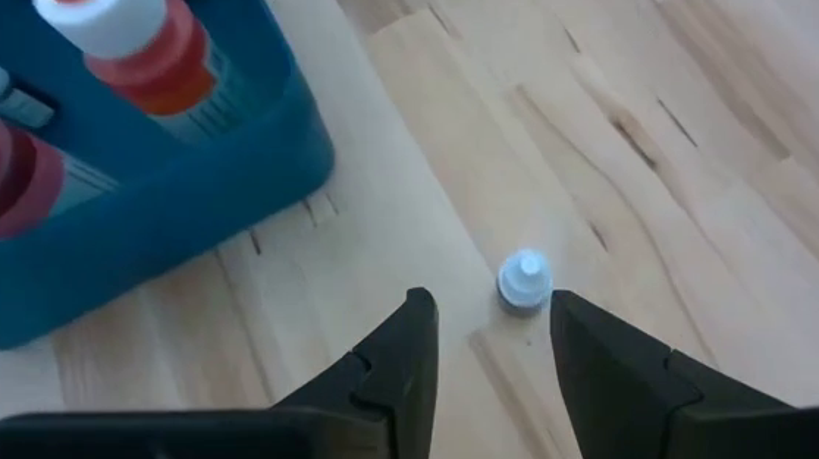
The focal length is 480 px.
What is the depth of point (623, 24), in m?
0.219
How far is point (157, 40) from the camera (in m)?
0.134
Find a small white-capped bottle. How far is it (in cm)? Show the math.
Pixel: (524, 280)
Endpoints: (496, 283), (552, 283)
Apparent span = 552 - 496 = 56 px
True span ≈ 1.8 cm
Depth = focal length * true span / apparent span = 480 * 1.8 / 56 = 15.4 cm
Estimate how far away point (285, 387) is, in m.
0.183
